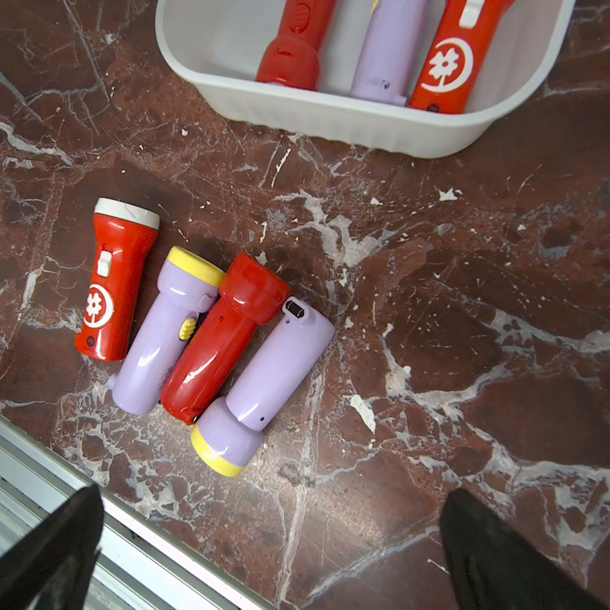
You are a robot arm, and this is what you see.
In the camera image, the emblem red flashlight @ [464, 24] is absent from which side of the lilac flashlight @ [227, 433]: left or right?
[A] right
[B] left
[B] left
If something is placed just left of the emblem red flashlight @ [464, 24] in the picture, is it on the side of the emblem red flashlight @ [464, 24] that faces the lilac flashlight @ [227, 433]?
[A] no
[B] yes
[B] yes
